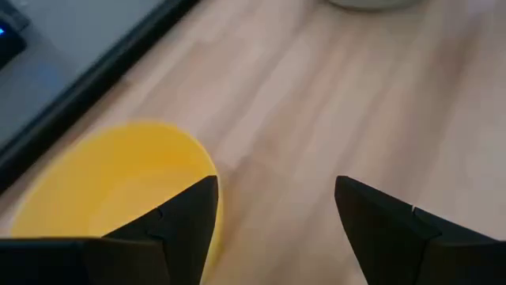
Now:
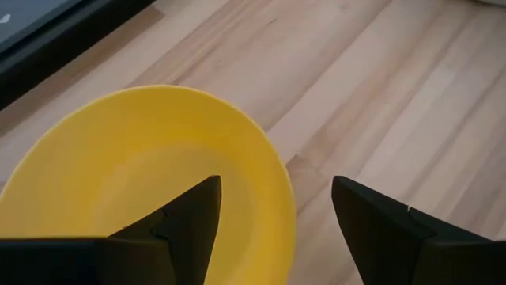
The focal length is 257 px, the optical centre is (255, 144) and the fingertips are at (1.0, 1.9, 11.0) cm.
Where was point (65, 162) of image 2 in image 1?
[62, 197]
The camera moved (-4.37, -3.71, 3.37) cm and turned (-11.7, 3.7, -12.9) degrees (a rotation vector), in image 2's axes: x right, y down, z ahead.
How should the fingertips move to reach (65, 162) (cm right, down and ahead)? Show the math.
Match in image 1: (62, 197)
Lens distortion: small
Corrected for the turn = (62, 197) rotated by (11.7, -3.7, 12.9) degrees = (34, 97)
Disparity in y = 97 − 162 = -65 px
Pixels from centre = 97 − 144 = -47 px
Depth = (focal length × move down − pixels from centre × move ahead) / disparity = (257 × (-3.71) − (-47) × 3.37) / (-65) = (-953.47 − (-158.39)) / (-65) = -795.08 / (-65) = 12.2 cm
Right of the camera = (x − centre x) × depth / focal length = (65 − 255) × 12.2 / 257 = -9.0 cm
Down from the camera = (y − centre y) × depth / focal length = (162 − 144) × 12.2 / 257 = 0.9 cm
From the fingertips = (right, down, depth) − fingertips = (-9.0, 0.9, 12.2) − (1.0, 1.9, 11.0) = (-10.0, -1.0, 1.2) cm
If I closed now, would that point be between the fingertips? no
